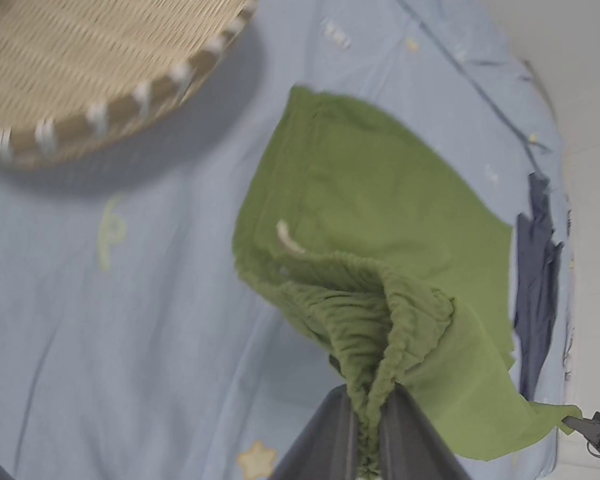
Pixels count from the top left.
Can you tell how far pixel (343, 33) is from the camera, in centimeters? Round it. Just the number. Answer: 33
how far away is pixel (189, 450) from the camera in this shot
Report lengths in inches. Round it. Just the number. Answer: 7
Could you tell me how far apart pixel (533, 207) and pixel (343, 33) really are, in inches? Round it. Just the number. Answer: 26
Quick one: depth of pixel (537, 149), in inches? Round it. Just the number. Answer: 25
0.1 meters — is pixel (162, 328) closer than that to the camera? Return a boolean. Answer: False
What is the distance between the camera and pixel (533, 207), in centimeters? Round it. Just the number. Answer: 58
